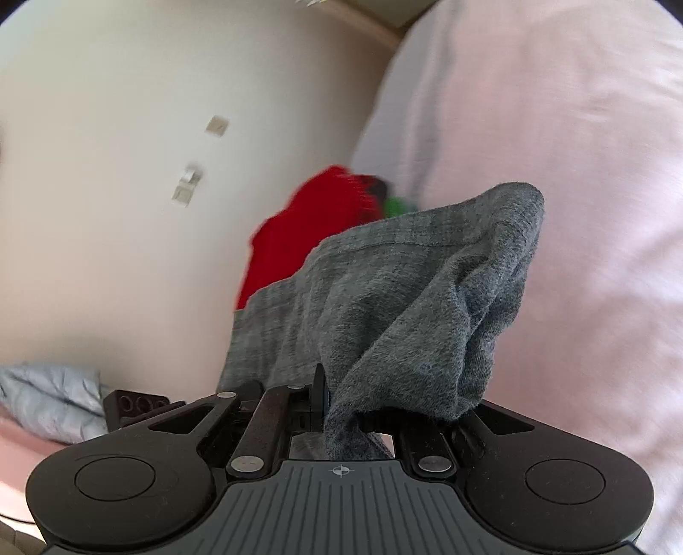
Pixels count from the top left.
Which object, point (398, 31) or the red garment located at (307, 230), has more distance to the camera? Point (398, 31).
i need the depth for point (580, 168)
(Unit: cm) Approximately 29 cm.
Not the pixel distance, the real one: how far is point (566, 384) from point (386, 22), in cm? Approximately 205 cm.
